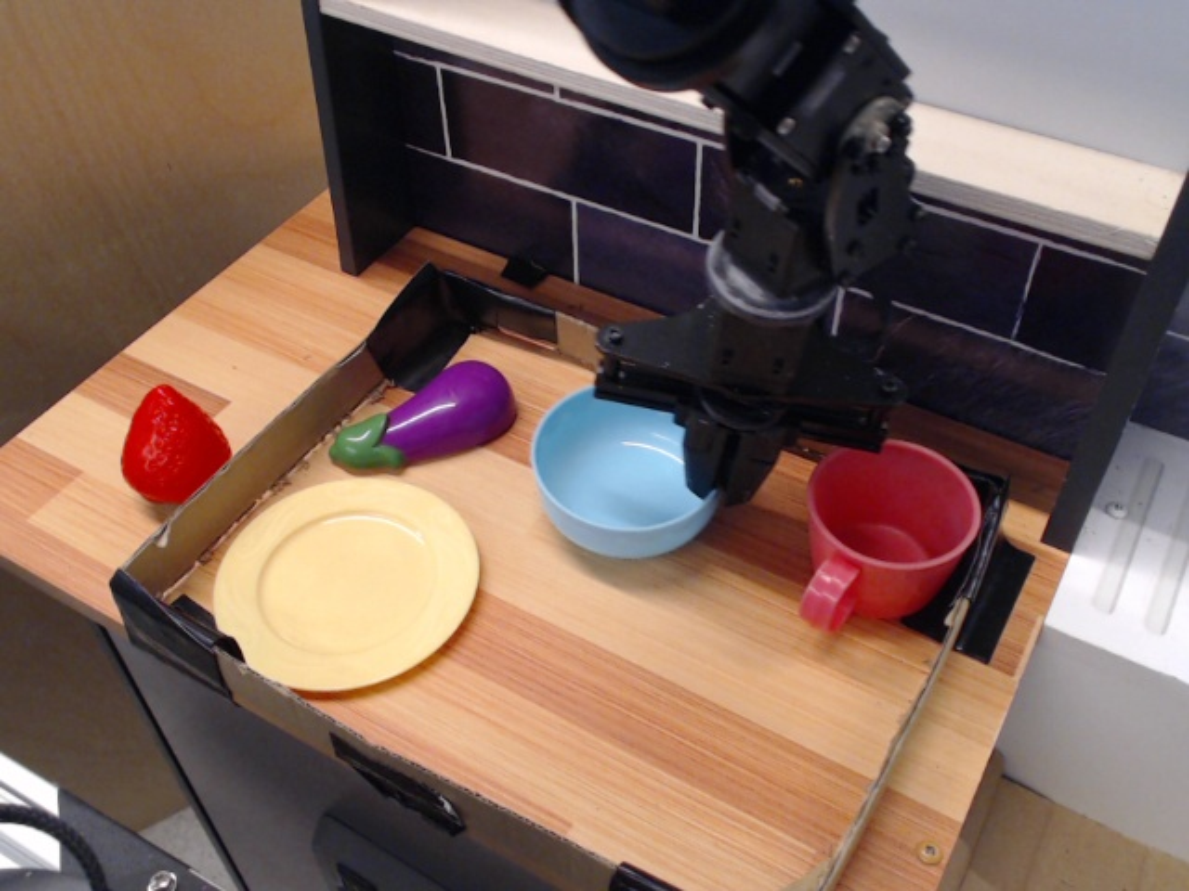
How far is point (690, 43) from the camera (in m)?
0.21
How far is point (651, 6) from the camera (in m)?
0.20
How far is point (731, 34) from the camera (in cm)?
20.8
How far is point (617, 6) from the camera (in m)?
0.21
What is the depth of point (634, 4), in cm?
20.2
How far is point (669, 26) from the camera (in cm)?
20.6
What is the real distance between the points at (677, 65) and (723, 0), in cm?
1.5
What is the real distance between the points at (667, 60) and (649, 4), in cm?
1.8
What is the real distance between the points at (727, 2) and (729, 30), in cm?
0.5
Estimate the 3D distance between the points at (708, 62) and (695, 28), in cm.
0.9
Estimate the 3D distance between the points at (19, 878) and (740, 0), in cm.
24.3
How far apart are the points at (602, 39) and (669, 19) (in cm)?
2.4
